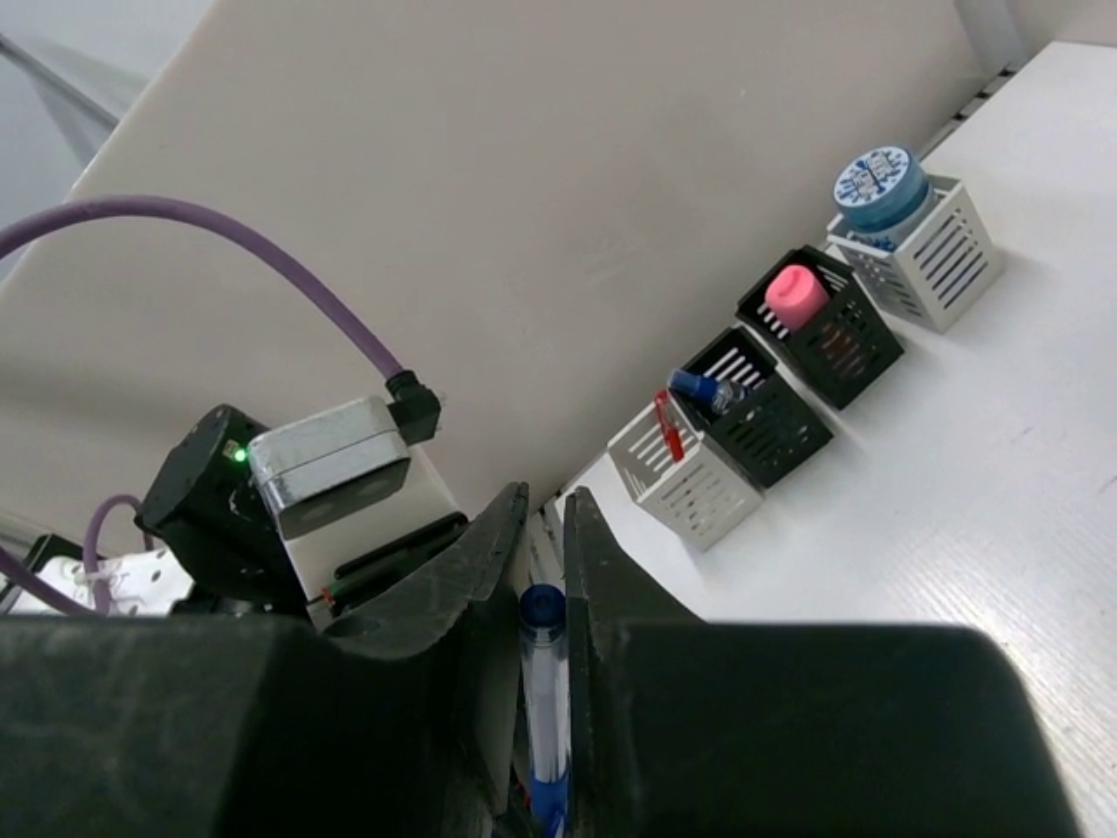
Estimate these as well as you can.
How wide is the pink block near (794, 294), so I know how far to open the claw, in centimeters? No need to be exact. 4 cm, roughly.
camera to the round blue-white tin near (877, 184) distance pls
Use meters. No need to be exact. 0.52 m.
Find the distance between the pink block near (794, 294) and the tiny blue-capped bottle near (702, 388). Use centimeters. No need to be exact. 11 cm or so.
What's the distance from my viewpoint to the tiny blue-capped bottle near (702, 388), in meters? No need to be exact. Its depth is about 0.59 m.
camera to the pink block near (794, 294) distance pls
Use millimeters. 538 mm.
